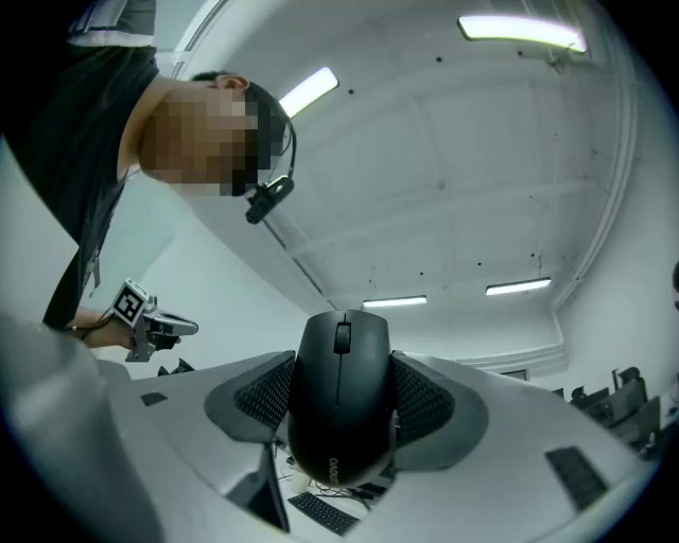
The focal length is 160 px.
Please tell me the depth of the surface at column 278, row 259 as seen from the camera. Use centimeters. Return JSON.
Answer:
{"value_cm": 311.2}
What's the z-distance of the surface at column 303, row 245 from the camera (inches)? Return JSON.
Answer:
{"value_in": 121.5}
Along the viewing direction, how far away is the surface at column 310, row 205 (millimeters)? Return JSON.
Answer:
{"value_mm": 2559}
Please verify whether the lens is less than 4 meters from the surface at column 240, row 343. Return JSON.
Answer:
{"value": true}
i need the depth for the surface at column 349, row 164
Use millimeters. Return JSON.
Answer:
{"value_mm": 1940}
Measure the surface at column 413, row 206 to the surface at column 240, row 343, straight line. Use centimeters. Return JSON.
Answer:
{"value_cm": 322.3}
